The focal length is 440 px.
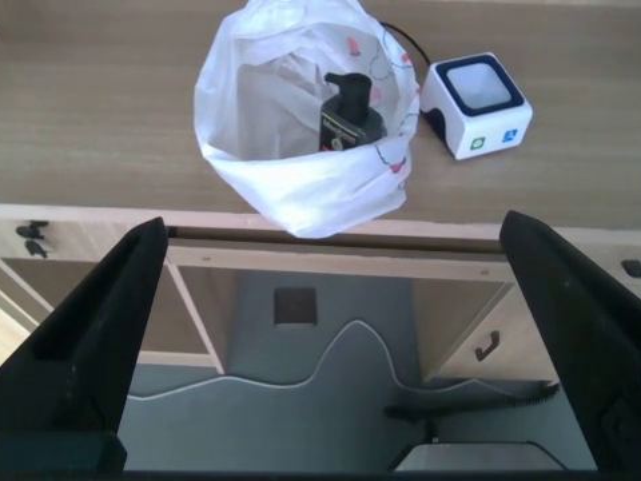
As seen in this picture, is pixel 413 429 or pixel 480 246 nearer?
pixel 480 246

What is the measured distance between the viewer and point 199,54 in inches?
26.21

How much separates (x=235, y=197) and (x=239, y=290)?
753 millimetres

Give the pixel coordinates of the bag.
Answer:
(263,159)

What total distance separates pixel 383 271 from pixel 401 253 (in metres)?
0.046

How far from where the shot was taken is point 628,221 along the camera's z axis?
20.71 inches

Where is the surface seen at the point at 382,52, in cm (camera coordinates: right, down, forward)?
(7.5, -23.3, 56.7)

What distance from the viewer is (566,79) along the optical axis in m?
0.676

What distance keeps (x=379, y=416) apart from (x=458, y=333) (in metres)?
0.337

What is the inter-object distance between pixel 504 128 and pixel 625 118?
212 millimetres

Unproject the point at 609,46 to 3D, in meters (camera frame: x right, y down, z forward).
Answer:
(0.449, -0.303, 0.735)

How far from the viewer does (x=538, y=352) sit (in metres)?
0.893

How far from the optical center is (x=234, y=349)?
1.135 m

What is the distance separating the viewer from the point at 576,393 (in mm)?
100

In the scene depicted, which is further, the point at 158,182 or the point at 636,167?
the point at 636,167

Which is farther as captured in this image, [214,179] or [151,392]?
[151,392]

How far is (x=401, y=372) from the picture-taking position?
113.5 cm

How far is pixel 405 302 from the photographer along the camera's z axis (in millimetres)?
1243
